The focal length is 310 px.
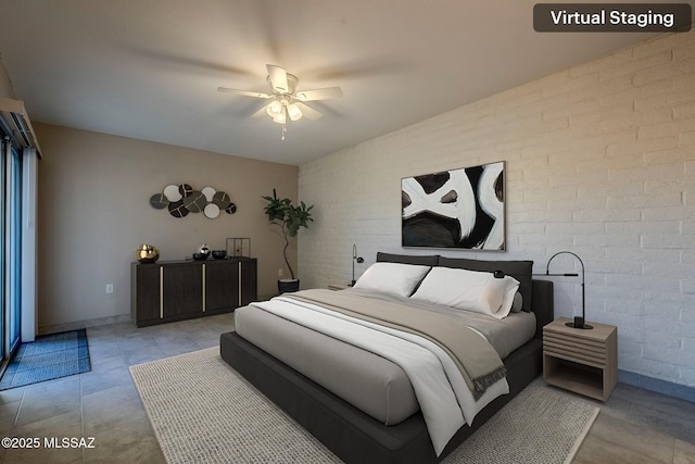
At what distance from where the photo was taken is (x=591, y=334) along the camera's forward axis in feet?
7.49

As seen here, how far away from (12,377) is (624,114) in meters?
5.60

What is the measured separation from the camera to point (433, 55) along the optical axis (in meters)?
2.50

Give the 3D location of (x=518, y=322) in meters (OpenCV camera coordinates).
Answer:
(1.43, 0.75, 2.55)

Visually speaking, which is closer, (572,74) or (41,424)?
(41,424)

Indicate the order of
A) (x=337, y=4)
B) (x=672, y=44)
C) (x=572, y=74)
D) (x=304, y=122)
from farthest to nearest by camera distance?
(x=304, y=122)
(x=572, y=74)
(x=672, y=44)
(x=337, y=4)

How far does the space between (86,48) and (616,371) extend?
4887 millimetres

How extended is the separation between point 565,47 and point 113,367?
4.81 m

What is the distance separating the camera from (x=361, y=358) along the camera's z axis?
5.67ft

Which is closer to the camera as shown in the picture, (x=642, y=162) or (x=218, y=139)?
(x=642, y=162)

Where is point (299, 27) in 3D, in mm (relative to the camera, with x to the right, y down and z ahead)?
(-341, -1440, 2156)

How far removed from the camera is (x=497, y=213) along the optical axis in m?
3.23

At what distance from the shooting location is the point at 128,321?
4391 millimetres

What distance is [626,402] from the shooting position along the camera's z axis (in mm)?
2227

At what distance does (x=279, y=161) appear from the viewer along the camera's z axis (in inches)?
233

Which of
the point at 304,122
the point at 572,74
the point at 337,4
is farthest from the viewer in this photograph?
the point at 304,122

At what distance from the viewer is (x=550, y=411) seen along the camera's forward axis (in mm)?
2121

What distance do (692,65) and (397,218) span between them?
9.59ft

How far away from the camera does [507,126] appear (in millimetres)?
3172

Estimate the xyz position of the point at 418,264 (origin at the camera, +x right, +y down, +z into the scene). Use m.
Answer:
(0.85, 0.39, 3.67)

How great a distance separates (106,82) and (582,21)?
398cm

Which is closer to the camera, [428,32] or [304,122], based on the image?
[428,32]

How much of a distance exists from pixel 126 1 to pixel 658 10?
354 centimetres
